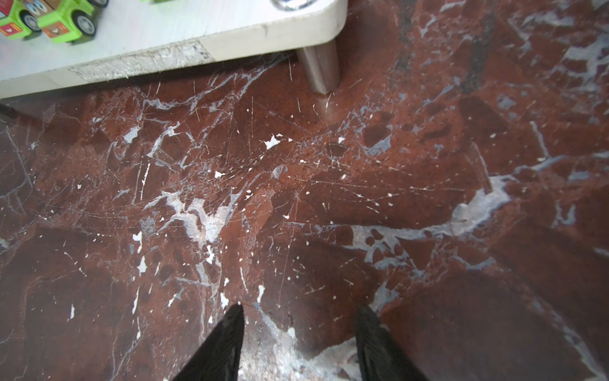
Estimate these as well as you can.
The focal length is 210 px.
Let me know the depth of point 378,63. (in inches) Answer in JSON.
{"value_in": 5.9}
Please report the distance between the lens and point 204,113. (in inches) Answer in JSON.
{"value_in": 7.5}
Identify whichever of point 455,28 and point 56,327 lies farther from the camera. Answer in JSON.
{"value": "point 56,327"}
Are the camera and point 176,288 separated by more than 9 inches? Answer in JSON.
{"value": false}
What's the 3D distance point 341,248 to point 204,113 in inches? Answer in JSON.
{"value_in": 6.2}
Can you tell how far point 341,248 is from the camera in inches? Answer in JSON.
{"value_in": 5.2}
Quick one: depth of point 361,288 in inches? Answer in JSON.
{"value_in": 4.9}
